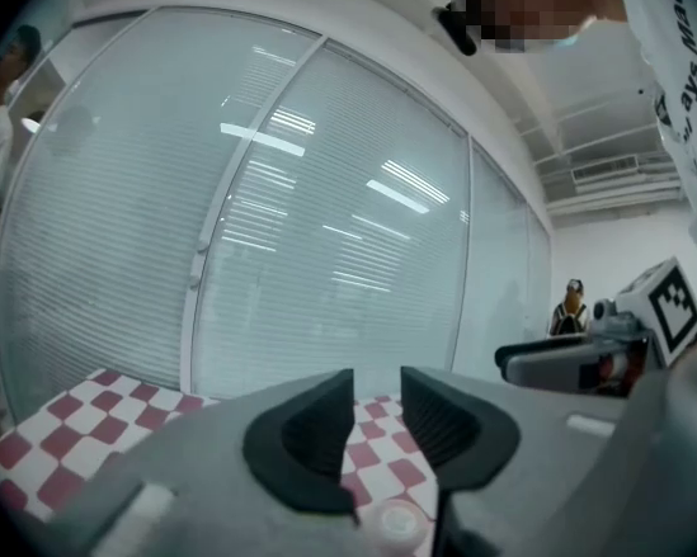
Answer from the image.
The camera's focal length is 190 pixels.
Say the depth of the surface at column 390, row 279.
[A] 76.6 centimeters
[B] 127.0 centimeters
A
So how far is the surface at column 528, row 287 from the surface at column 498, row 251?
[A] 43.2 centimeters
[B] 86.5 centimeters
[C] 10.8 centimeters
[D] 21.6 centimeters
B
Answer this for the image: the surface at column 363, row 363 closer to the camera than the surface at column 518, row 270?
[A] Yes
[B] No
A
